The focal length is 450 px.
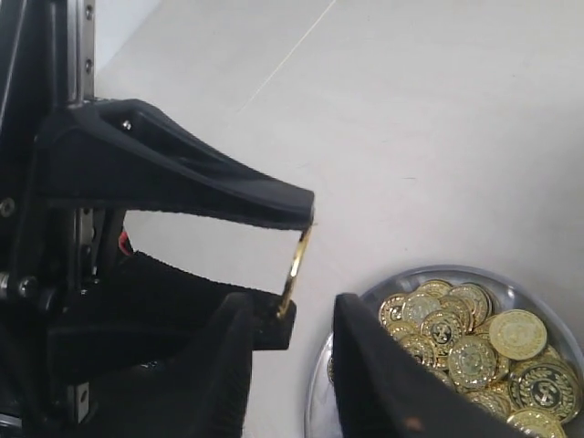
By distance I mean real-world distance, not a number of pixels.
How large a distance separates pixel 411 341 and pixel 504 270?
8.9cm

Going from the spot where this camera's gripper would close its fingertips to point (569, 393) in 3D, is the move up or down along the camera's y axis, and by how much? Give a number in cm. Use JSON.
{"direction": "down", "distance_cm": 7.1}

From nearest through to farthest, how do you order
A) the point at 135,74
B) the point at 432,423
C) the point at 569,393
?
1. the point at 432,423
2. the point at 569,393
3. the point at 135,74

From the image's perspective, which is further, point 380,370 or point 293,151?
point 293,151

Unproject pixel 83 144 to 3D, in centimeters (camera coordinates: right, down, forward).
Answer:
(-5.7, -1.6, 12.5)

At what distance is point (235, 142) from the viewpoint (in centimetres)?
71.0

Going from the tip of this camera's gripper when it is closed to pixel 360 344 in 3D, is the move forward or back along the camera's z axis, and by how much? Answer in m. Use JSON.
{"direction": "back", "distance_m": 0.031}

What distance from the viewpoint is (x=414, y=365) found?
83 mm

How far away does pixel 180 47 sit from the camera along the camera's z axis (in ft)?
3.35

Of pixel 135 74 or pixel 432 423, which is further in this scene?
pixel 135 74

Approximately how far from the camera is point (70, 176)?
0.417 ft

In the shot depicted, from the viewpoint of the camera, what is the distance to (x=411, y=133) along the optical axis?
1.554 ft

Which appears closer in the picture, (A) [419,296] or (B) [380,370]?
(B) [380,370]

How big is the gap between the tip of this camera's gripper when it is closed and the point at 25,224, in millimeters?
83

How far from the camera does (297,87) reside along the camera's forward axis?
678 mm

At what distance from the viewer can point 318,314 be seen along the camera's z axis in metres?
0.42

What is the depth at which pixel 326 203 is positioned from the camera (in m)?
0.50

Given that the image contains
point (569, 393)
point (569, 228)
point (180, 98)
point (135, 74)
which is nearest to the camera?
point (569, 393)

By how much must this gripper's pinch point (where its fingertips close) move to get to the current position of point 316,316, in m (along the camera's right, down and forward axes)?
(0.024, 0.075, 0.305)

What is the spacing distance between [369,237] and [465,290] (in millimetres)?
130

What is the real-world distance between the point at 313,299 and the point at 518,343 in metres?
0.20

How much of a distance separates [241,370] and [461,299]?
0.824 ft

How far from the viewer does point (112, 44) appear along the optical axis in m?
1.08

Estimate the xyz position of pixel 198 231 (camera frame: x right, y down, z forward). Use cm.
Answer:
(-13.2, 4.1, 64.1)

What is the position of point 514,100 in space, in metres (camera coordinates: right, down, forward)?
(0.203, -0.093, 0.413)

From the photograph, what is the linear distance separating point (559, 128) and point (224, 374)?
0.38 metres

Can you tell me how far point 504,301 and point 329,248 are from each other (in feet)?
0.62
